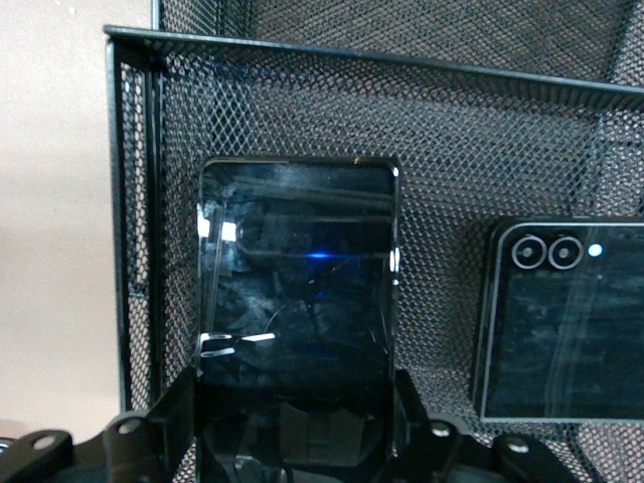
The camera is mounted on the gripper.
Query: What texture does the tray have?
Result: Black open mesh with diamond-shaped holes
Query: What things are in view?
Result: Two dark phones, black mesh trays, a pale surface and black gripper fingers are in view.
Query: How far away from the viewer does the slim black phone at pixel <297, 332> sit? I need it in centimetres. Round it. Format: JSON
Result: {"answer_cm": 14}
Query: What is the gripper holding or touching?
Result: Its fingers are on either side of the lower part of a glossy black phone, though it isn't clear whether they are gripping it.
